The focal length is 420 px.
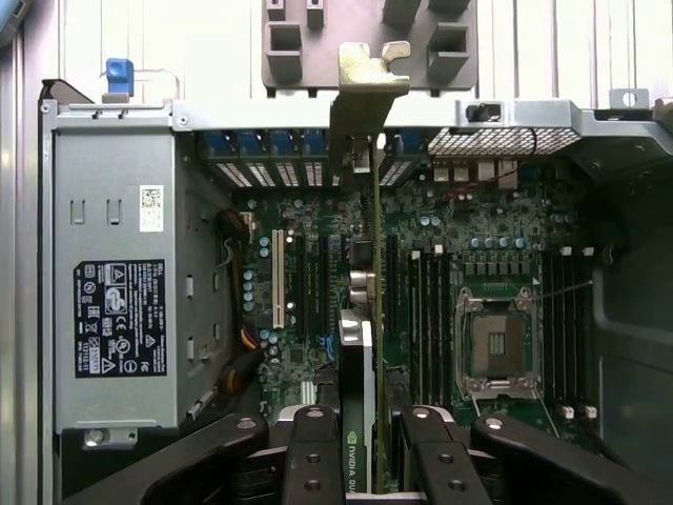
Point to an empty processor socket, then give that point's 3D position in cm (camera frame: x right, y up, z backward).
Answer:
[493, 341], at (14.3, -7.6, -37.3)

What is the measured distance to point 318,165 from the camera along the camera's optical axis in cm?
29.1

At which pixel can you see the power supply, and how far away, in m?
(116,317), 0.224 m

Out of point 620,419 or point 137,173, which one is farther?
point 620,419

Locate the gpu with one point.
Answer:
[376,263]

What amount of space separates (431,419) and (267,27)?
354mm

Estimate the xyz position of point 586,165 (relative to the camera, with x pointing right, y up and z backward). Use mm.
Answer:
(200, 74, -328)

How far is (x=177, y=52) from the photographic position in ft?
1.294

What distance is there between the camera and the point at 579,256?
371 millimetres

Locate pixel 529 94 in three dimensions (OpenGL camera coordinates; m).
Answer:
(0.191, 0.161, -0.404)

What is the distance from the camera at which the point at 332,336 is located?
0.370 metres

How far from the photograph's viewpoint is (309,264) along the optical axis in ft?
1.219

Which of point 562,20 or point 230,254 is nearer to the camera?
point 230,254

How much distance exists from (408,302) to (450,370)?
0.238 ft

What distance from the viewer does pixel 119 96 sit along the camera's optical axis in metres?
0.228

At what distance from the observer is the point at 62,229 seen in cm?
22.4

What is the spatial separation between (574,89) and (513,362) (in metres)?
0.273

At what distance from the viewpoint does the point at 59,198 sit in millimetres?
224

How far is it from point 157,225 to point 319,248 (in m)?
0.168

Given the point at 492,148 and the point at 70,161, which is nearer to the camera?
the point at 70,161
